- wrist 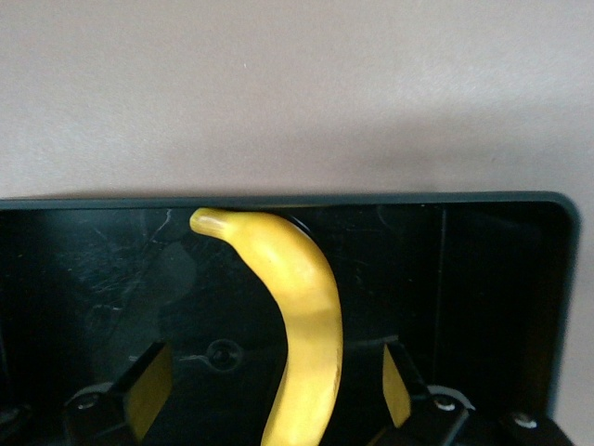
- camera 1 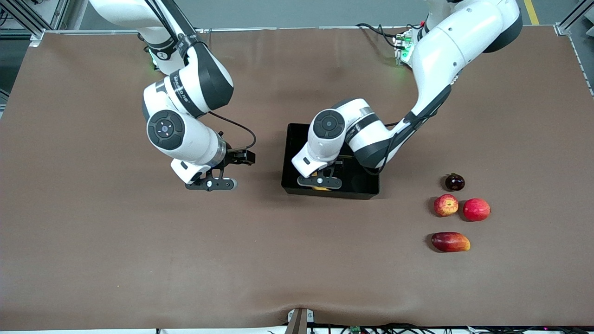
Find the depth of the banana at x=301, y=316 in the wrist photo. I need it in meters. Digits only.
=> 0.202
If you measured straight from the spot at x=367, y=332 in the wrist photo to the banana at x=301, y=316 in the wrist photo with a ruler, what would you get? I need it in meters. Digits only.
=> 0.068
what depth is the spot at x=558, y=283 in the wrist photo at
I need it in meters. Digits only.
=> 0.167
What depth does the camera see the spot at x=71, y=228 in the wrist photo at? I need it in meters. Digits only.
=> 0.230
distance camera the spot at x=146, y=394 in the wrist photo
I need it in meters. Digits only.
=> 0.126
